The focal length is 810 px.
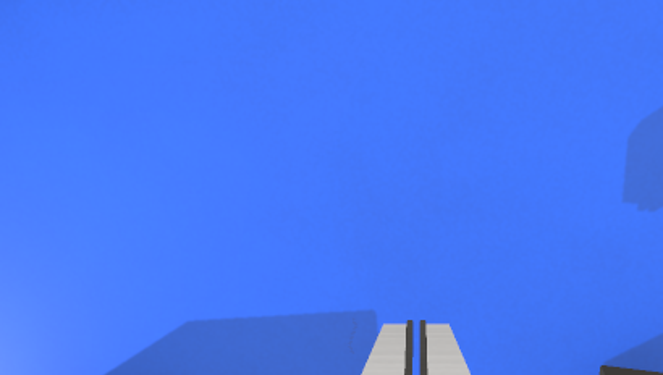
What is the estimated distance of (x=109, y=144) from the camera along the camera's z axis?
131 mm

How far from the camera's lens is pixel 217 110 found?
12.7 cm

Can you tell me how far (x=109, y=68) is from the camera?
0.128 meters

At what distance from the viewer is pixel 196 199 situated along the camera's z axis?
0.428ft

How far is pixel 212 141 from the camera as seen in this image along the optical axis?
128mm

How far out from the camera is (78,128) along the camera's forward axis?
0.131 meters

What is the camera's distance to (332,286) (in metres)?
0.130
